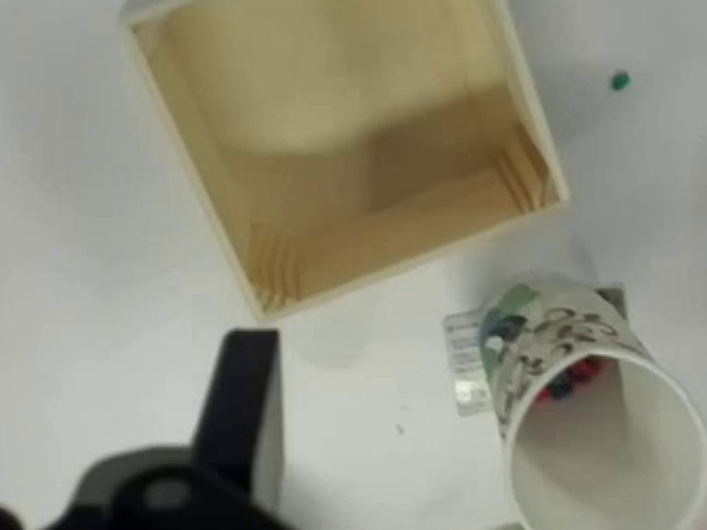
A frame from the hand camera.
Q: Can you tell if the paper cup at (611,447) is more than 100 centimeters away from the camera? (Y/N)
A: N
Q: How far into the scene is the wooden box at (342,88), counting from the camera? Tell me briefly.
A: 49.2 centimeters, roughly.
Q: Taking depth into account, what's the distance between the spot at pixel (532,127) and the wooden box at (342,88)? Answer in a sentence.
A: The distance is about 8.6 centimeters.
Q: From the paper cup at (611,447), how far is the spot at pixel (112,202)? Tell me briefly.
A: About 23.8 centimeters.
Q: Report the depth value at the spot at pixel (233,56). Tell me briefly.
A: Roughly 48.3 centimeters.
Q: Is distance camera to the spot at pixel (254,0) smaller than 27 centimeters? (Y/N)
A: N
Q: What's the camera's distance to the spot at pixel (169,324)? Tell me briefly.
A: Roughly 54.0 centimeters from the viewpoint.
